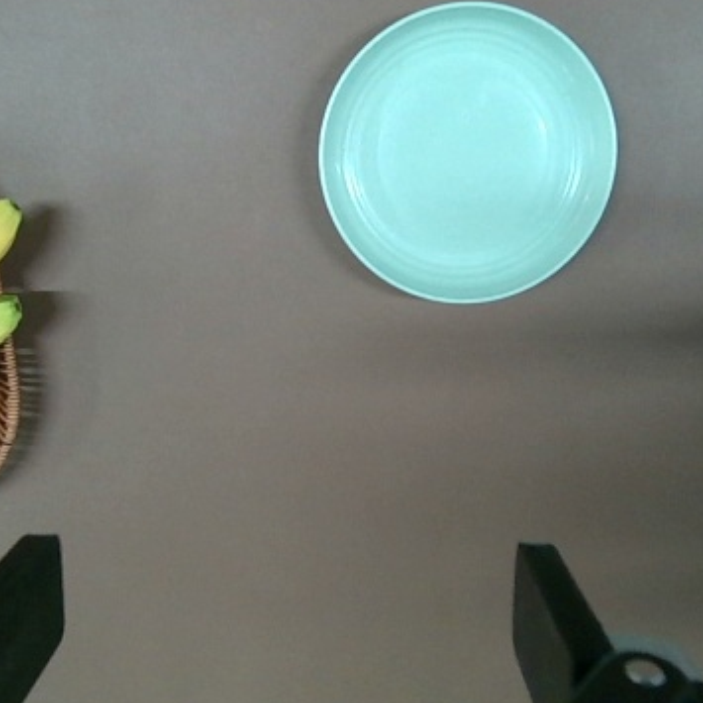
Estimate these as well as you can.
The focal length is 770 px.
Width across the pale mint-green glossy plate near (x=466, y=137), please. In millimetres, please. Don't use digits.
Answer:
One hundred ninety-eight millimetres.
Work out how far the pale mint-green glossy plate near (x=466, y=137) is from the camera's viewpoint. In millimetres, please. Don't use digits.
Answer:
Five hundred thirty millimetres.
